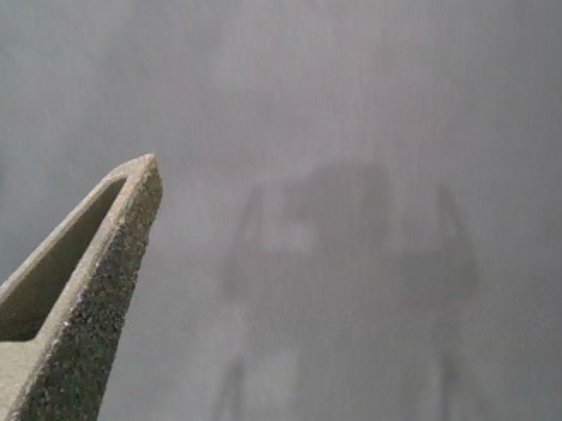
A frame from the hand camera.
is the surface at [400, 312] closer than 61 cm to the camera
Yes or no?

Yes

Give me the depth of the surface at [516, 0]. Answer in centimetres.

Around 36.0 cm

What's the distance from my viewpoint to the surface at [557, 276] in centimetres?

Around 28.8 cm

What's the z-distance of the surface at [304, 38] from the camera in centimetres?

Around 35.2 cm

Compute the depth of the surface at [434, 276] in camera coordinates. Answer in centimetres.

Around 29.1 cm

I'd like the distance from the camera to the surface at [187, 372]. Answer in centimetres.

Around 27.8 cm

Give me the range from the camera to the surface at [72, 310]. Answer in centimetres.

Around 8.4 cm

